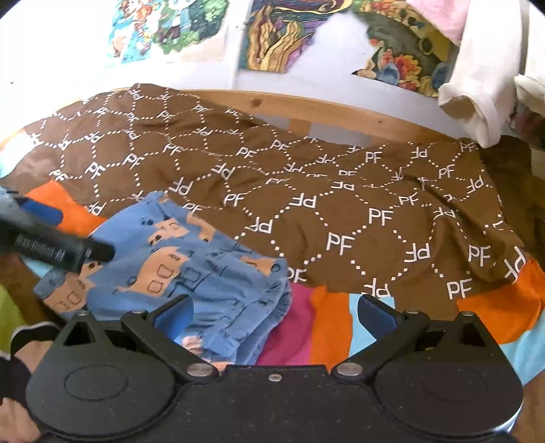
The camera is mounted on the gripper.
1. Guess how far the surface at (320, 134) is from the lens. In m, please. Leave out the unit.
0.540
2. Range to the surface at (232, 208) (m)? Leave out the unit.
0.346
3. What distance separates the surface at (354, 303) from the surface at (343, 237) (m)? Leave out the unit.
0.090
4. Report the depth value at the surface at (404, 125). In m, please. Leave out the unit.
0.475
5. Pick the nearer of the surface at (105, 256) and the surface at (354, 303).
surface at (105, 256)
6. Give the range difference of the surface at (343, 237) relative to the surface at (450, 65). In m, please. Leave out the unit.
-0.125
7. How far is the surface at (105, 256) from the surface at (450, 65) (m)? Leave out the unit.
0.782
